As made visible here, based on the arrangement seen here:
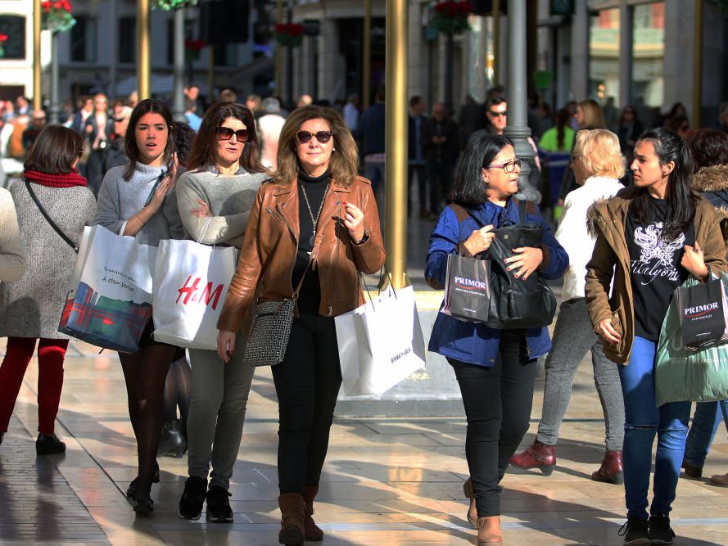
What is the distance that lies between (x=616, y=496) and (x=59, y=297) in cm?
299

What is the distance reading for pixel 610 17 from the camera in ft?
108

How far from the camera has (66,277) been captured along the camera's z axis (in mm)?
8103

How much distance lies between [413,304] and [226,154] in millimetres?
1108

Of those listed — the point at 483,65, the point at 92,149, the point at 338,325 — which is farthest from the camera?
the point at 483,65

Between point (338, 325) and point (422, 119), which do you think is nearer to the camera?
point (338, 325)

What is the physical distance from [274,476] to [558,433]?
5.28ft

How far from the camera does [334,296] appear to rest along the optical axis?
20.0 feet

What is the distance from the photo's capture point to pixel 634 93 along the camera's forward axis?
3175 centimetres

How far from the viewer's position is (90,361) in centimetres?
1130

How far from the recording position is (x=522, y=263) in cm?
621

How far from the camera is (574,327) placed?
25.8 feet

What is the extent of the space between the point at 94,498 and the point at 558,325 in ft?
8.15

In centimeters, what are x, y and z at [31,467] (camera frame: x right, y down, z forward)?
(-163, 95, 766)

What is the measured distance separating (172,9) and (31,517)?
13.9m

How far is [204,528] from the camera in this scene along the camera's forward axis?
656 cm

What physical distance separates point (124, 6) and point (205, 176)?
73.6 meters

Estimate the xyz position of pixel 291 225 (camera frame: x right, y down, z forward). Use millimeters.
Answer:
(-282, -184, 6084)

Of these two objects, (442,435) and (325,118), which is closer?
(325,118)

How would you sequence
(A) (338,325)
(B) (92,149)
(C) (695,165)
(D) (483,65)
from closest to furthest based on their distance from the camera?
1. (A) (338,325)
2. (C) (695,165)
3. (B) (92,149)
4. (D) (483,65)

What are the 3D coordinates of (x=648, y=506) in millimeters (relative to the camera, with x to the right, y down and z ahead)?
(1252, 1025, 6910)

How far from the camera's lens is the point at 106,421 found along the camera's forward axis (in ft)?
29.4

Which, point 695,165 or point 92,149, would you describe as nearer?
point 695,165
